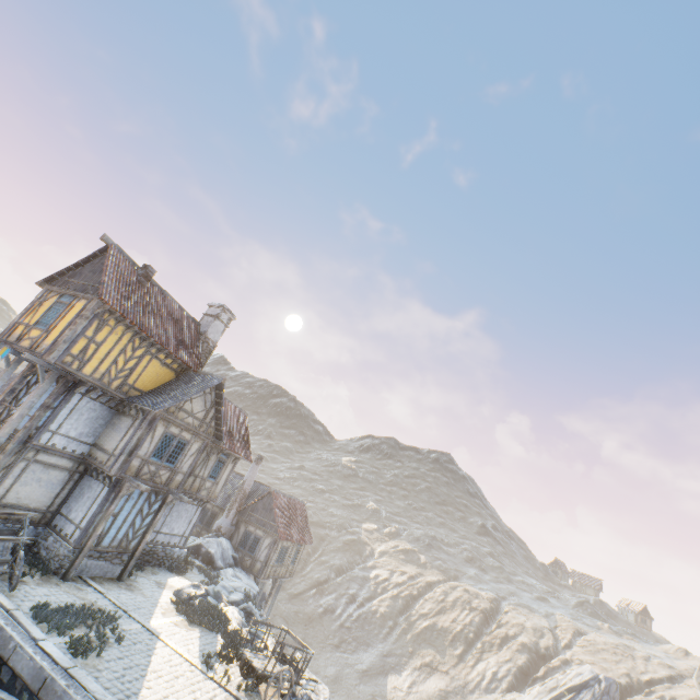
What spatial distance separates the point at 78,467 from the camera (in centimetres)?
1588

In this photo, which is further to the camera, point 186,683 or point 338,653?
point 338,653

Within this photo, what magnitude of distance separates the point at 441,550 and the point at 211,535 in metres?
63.0

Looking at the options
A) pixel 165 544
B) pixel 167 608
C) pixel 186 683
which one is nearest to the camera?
pixel 186 683

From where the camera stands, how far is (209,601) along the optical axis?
54.3ft

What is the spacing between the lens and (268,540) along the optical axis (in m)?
27.6

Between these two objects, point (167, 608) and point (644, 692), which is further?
point (644, 692)

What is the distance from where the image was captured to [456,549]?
7838 cm

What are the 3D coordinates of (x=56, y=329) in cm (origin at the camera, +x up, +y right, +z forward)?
(83, -1204, 1435)

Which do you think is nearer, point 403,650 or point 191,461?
point 191,461

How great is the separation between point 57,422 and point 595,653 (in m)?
65.4

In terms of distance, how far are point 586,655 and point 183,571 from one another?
177 feet

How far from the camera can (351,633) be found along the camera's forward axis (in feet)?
141

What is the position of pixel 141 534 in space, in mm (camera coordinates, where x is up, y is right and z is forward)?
(-8869, -10027, 16844)

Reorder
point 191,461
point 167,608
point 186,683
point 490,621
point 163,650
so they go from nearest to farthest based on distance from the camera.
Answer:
point 186,683 < point 163,650 < point 167,608 < point 191,461 < point 490,621

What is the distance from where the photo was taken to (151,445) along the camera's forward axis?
16.4 m

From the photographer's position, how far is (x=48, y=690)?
28.3 feet

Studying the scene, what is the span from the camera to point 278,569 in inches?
1125

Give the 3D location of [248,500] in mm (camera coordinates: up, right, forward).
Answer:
(-13347, -8979, 31062)

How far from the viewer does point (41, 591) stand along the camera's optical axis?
12.4 m

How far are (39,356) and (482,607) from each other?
62659 millimetres

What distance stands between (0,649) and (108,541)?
6.24 m

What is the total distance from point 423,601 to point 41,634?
54.7m
